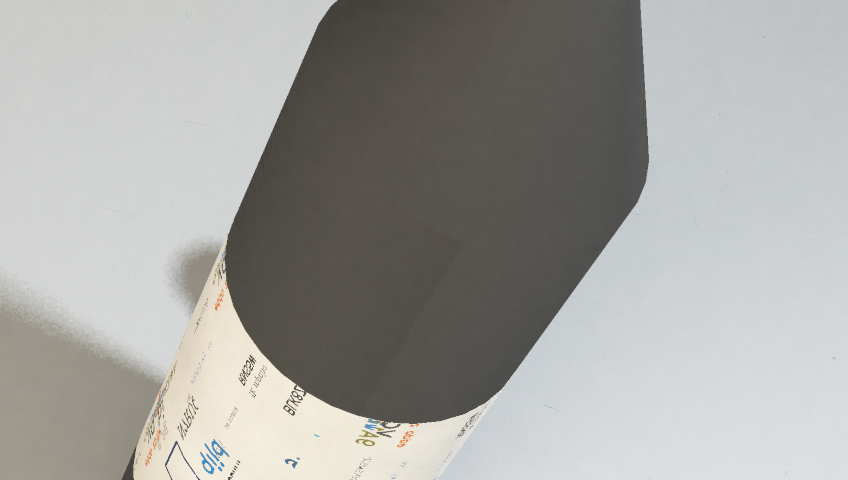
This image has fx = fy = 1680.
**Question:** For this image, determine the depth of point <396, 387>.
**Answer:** 0.42 metres

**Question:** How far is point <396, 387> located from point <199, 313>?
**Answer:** 0.08 metres

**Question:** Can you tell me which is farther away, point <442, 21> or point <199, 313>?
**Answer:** point <199, 313>

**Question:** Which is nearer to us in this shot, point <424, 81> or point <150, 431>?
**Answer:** point <424, 81>

